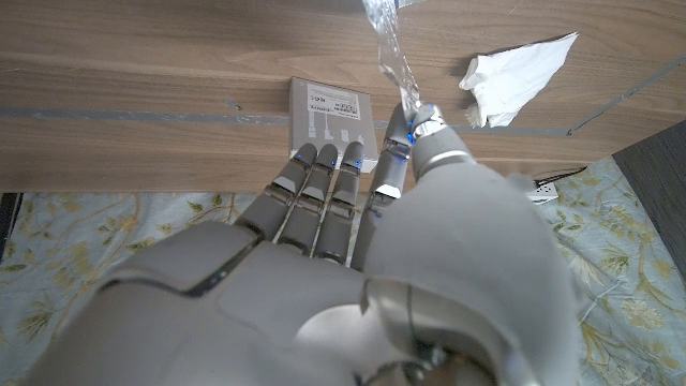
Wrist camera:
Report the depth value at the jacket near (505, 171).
I can't tell, because I don't see any jacket.
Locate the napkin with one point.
(519, 74)
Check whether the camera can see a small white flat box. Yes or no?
yes
